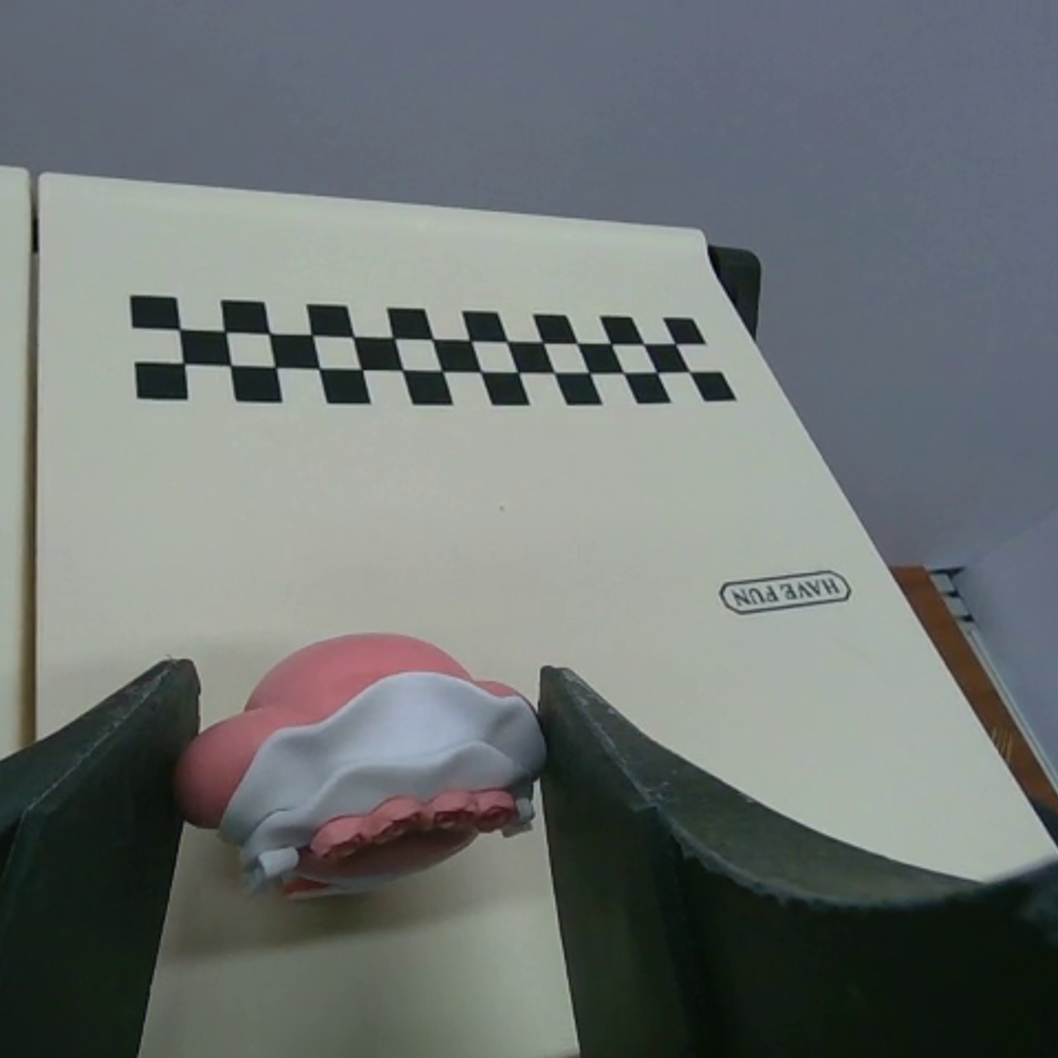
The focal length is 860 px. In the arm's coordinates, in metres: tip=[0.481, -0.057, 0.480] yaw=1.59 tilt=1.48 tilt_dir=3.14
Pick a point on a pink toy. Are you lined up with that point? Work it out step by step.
Pink toy: pixel (371, 759)
Spot straight below the gripper: (365, 677)
Gap right in the picture ~ -0.004 m
Gap up in the picture ~ -0.026 m
Picture right, in the arm's axes = (cos(yaw), sin(yaw)) = (cos(1.59), sin(1.59)) = (-0.019, 1.000)
Picture up, in the arm's axes = (-sin(yaw), cos(yaw)) = (-1.000, -0.019)
Move = gap right * picture right + gap up * picture up = -0.004 * (-0.019, 1.000) + (-0.026) * (-1.000, -0.019) = (0.026, -0.004) m
Goal = tip + move = (0.481, -0.057) + (0.026, -0.004) = (0.507, -0.061) m
Length of the move = sqrt(0.026**2 + (-0.004)**2) = 0.026 m
Lined up (within 0.02 m)? 0.026 >= 0.02, so no
